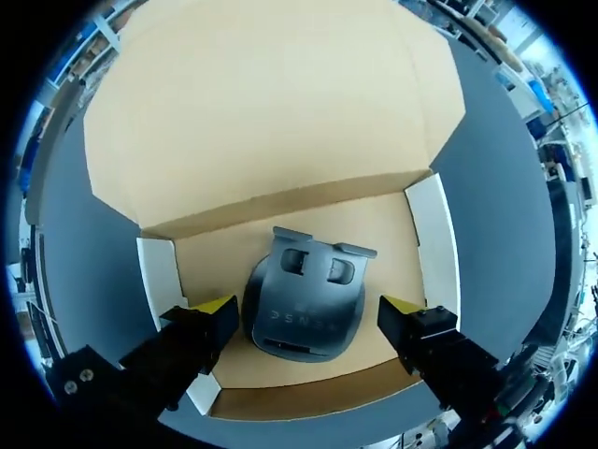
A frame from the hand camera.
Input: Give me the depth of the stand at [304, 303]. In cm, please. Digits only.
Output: 11.3
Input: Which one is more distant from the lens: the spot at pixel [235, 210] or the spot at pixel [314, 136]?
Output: spot at pixel [235, 210]
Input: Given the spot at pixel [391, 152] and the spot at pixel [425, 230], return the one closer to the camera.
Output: spot at pixel [391, 152]
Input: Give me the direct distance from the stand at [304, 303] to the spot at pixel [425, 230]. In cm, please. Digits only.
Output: 10.3
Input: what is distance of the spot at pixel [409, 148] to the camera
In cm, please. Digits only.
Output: 10.3
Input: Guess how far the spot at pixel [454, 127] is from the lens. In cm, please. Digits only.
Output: 9.8
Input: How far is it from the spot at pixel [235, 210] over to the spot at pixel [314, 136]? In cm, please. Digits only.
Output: 6.5
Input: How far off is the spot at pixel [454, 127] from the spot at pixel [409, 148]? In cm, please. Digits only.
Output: 4.9
